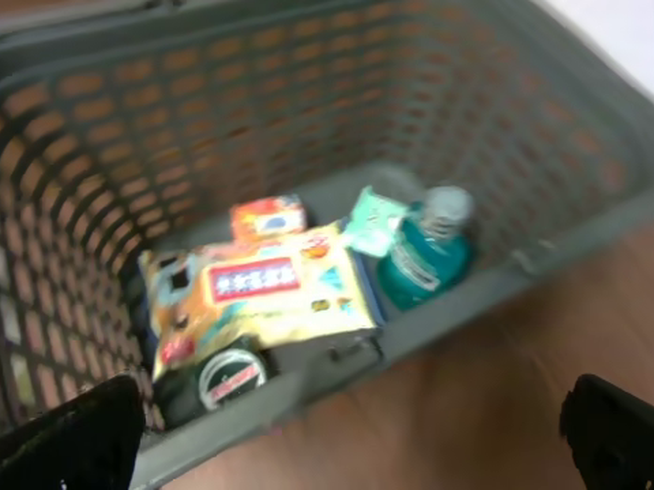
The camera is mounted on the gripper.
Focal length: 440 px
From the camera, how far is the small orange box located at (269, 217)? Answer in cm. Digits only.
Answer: 46.2
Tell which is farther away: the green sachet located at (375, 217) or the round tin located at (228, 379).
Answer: green sachet
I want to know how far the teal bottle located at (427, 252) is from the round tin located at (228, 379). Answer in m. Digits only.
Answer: 0.205
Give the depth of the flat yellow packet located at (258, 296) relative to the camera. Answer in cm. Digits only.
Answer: 41.8
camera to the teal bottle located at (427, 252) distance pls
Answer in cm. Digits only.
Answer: 36.5
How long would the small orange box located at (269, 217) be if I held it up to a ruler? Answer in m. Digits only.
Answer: 0.076
